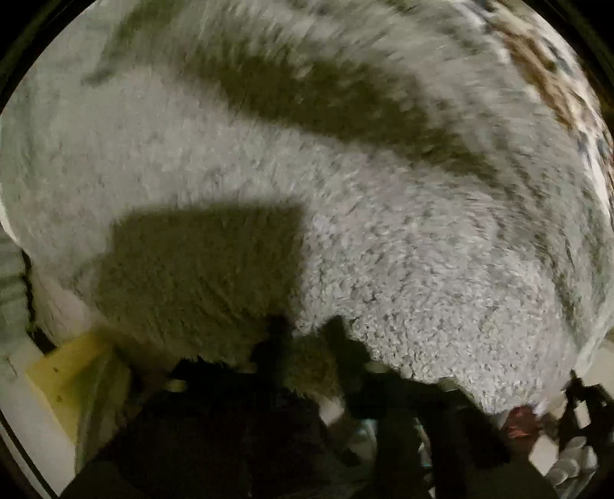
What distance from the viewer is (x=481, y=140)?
97 millimetres
